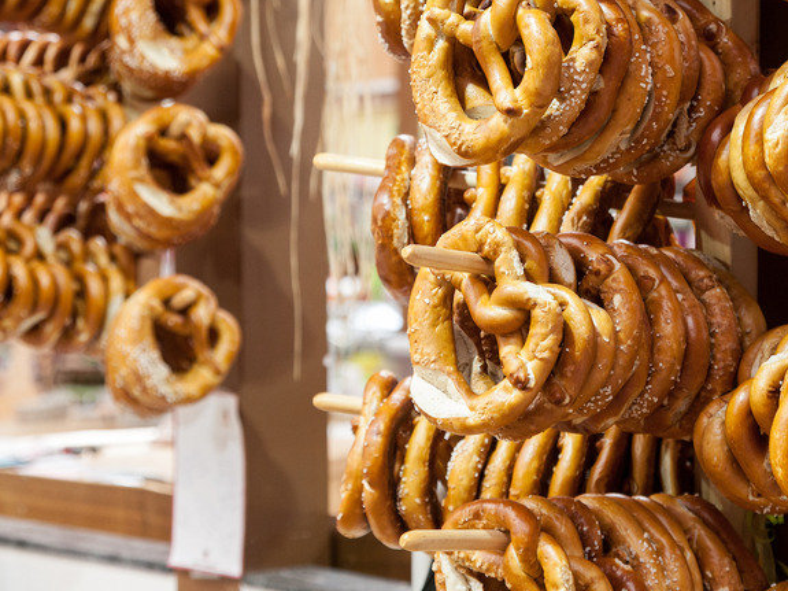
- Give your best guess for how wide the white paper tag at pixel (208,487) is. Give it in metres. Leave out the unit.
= 0.070
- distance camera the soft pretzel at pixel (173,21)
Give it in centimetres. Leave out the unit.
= 177.3
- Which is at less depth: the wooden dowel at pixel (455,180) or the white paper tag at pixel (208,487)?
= wooden dowel
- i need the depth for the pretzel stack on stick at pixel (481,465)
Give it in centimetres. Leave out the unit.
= 115.8
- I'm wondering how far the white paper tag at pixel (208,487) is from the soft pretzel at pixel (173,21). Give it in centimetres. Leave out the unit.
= 46.7
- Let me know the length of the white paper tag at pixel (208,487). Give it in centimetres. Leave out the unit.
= 17.9
